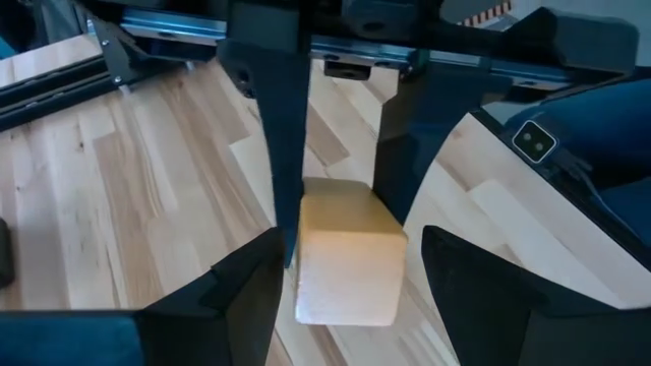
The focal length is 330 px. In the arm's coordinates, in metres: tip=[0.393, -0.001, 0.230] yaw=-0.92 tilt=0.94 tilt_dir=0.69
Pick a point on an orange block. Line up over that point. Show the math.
Orange block: at (336, 279)
Where the gripper would land: (358, 243)
Offset right in the image ≈ -0.007 m
Offset up in the image ≈ -0.012 m
Image right, in the arm's axes = (cos(yaw), sin(yaw)) = (cos(-0.92), sin(-0.92)) = (0.606, -0.796)
Image up, in the arm's axes = (-sin(yaw), cos(yaw)) = (0.796, 0.606)
Move = offset right * image right + offset up * image up = -0.007 * (0.606, -0.796) + (-0.012) * (0.796, 0.606) = (-0.014, -0.002) m
Goal = tip + move = (0.393, -0.001) + (-0.014, -0.002) = (0.379, -0.003) m
Distance to move = sqrt((-0.014)^2 + (-0.002)^2) = 0.014 m
Lined up already (within 0.02 m)? 0.014 < 0.02, so yes
